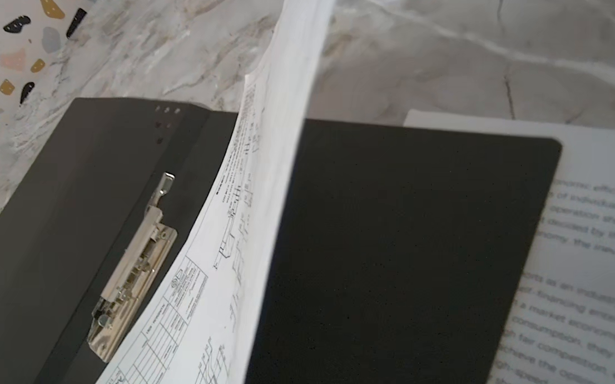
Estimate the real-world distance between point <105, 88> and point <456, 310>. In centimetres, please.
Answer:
approx. 42.4 centimetres
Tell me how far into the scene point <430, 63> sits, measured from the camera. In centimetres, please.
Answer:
approx. 26.0 centimetres
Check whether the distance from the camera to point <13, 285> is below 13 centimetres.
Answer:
no
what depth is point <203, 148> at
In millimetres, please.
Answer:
approx. 297 millimetres
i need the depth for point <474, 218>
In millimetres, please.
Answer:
approx. 200 millimetres
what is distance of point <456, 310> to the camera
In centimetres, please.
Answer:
approx. 18.1 centimetres
